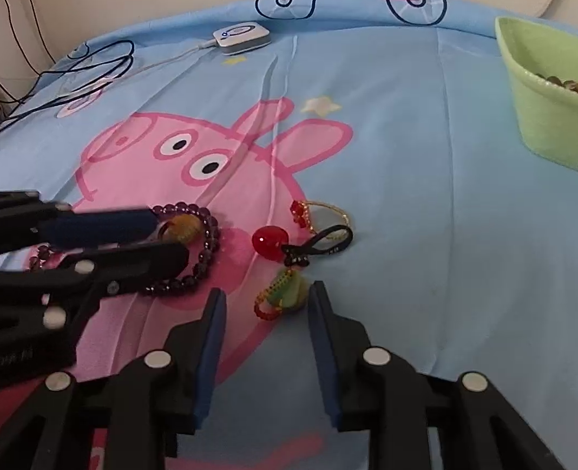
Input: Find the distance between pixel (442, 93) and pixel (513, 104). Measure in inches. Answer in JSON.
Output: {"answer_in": 2.4}
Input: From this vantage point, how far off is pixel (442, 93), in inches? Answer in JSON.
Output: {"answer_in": 8.4}
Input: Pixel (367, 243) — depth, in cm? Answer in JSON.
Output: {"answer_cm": 14.4}
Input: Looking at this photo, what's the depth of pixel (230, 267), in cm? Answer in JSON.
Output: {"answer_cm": 14.7}
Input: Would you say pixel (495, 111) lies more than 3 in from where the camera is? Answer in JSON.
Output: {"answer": true}
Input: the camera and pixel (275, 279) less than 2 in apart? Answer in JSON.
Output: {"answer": false}
